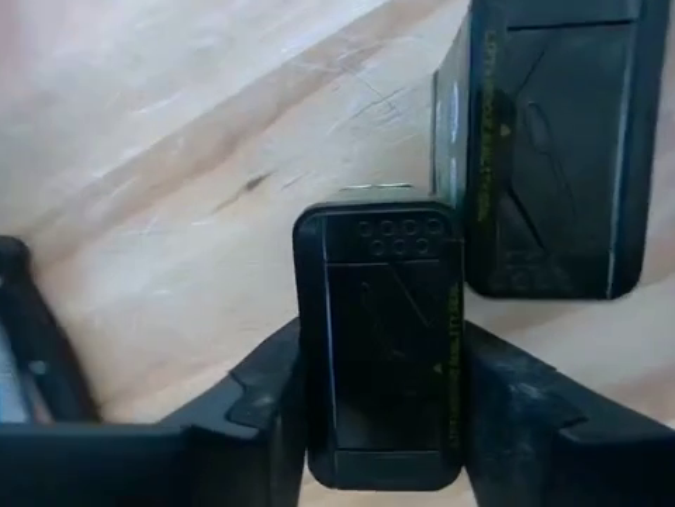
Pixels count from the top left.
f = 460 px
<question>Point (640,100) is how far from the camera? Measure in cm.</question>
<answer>7.3 cm.</answer>
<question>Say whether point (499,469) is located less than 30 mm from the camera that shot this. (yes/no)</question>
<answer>No.</answer>
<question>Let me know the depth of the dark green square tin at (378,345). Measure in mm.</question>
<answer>85 mm.</answer>
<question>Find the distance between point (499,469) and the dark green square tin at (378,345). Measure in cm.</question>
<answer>2.8 cm.</answer>
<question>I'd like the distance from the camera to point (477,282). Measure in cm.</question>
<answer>8.3 cm.</answer>
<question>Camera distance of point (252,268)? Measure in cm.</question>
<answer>17.3 cm.</answer>
